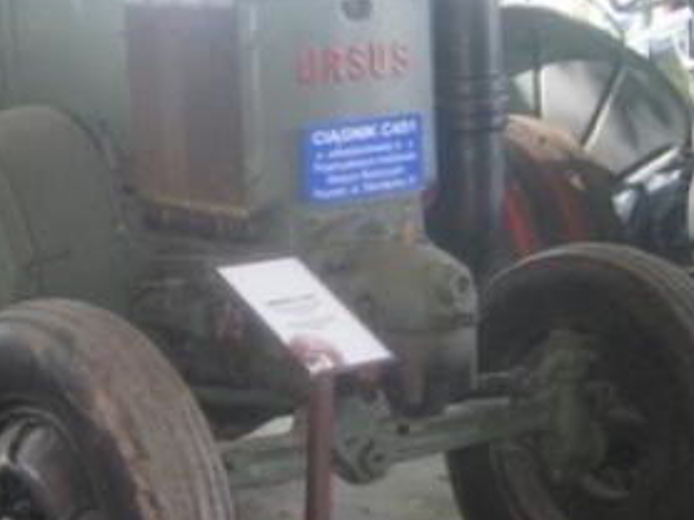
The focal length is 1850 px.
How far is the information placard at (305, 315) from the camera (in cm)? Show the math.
Edge pixels: (217, 269), (392, 360)
Real size ≈ 35.2 cm
Size in pixels = sqrt((392 - 217)^2 + (360 - 269)^2) = 197 px
Depth = focal length * real size / size in pixels = 1850 * 35.2 / 197 = 330.6 cm
